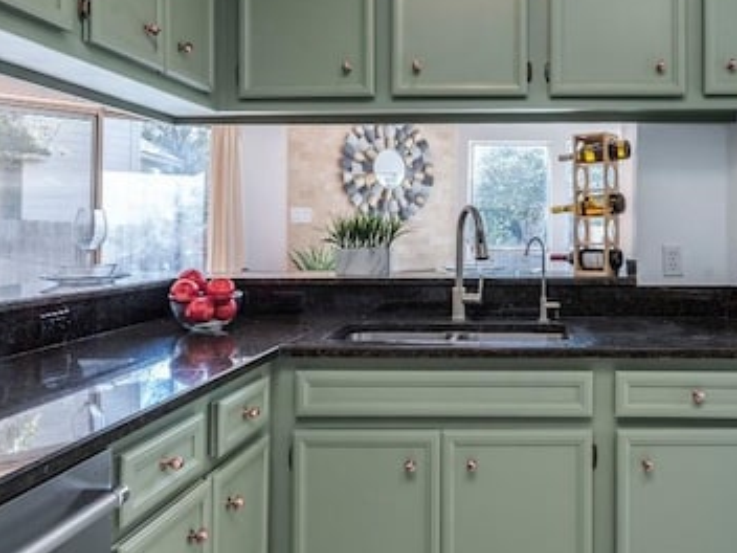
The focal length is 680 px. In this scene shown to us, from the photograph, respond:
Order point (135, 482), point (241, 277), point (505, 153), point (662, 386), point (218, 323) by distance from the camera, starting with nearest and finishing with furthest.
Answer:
point (135, 482)
point (662, 386)
point (218, 323)
point (241, 277)
point (505, 153)

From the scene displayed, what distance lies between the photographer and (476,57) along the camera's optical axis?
80.6 inches

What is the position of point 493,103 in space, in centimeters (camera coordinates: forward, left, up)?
(206, -39, 54)

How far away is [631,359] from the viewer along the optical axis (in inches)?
69.5

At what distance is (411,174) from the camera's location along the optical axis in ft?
19.5

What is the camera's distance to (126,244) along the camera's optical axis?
5401mm

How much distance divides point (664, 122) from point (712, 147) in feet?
0.68

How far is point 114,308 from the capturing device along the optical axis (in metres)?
2.22

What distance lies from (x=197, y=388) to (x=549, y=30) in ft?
4.69

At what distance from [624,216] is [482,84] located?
33.2 inches

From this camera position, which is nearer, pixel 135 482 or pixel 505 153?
pixel 135 482

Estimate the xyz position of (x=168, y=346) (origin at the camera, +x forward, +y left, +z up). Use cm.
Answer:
(194, 51, -17)

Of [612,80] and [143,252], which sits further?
[143,252]

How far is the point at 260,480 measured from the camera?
187cm

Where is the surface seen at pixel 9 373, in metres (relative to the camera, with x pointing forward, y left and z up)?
(1.64, 0.75, -0.20)

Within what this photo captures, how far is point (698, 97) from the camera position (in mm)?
1941

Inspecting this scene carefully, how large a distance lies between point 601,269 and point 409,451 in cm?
102

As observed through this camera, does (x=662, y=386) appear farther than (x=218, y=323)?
No

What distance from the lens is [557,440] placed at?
1.82 meters

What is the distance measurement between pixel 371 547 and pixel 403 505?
0.14 m

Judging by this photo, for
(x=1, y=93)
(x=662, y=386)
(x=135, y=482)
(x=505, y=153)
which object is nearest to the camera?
(x=135, y=482)

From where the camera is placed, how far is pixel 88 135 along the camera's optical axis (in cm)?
534

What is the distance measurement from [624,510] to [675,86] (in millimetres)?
1237
